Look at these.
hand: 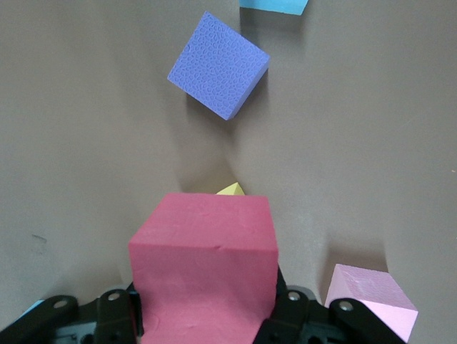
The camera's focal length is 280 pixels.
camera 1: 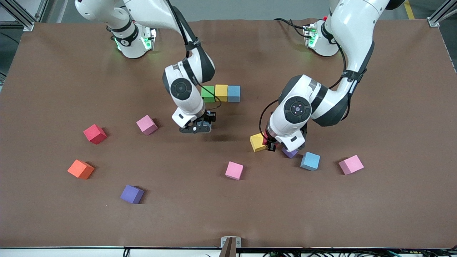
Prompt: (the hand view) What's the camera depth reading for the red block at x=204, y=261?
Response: 11.0 cm.

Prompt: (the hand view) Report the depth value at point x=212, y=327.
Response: 11.9 cm.

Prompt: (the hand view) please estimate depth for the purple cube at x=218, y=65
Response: 21.9 cm.

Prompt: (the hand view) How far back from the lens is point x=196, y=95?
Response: 22.6 cm.

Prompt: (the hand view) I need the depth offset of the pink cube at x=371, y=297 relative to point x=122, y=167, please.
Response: -5.2 cm.

